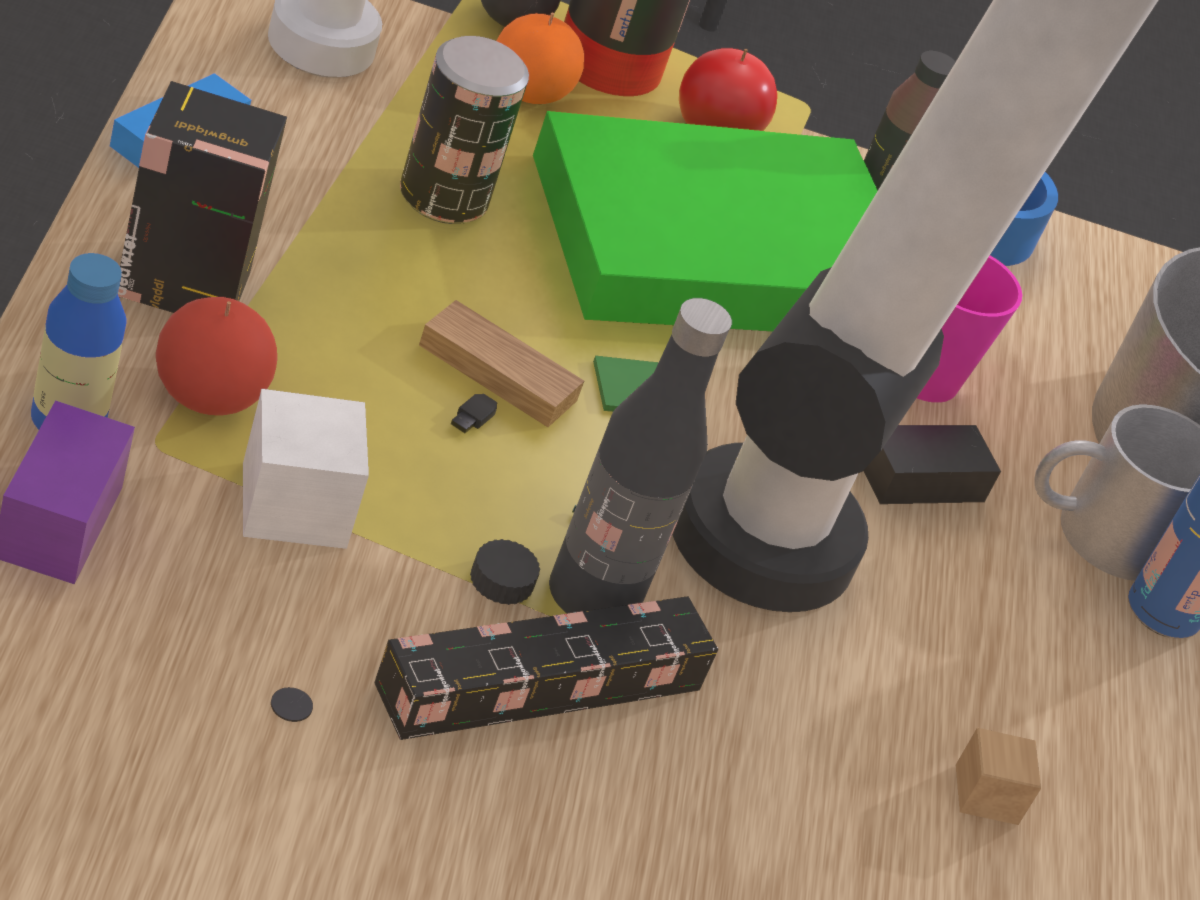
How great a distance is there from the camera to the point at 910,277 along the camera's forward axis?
1429mm

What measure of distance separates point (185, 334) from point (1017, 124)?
0.524 m

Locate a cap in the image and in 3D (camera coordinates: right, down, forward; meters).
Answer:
(505, 571), at (-0.058, 0.074, 1.527)

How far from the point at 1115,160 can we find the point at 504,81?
81.92 inches

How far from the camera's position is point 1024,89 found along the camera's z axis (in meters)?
1.335

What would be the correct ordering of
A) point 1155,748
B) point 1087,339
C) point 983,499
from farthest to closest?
1. point 1087,339
2. point 983,499
3. point 1155,748

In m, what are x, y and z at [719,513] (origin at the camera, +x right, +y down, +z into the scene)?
(0.076, 0.040, 1.589)

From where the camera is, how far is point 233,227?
158.3 cm

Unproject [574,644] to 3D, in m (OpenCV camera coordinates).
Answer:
(-0.015, 0.114, 1.465)

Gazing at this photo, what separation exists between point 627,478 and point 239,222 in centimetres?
31.7

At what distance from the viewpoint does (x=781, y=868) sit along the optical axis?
4.717 ft

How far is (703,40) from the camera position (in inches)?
139.73

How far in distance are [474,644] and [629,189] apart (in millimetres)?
475

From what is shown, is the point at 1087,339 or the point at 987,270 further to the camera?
the point at 1087,339

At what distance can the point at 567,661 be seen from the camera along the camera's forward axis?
1.453 metres

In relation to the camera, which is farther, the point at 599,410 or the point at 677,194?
the point at 677,194

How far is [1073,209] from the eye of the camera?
3.498m

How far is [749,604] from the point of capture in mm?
1582
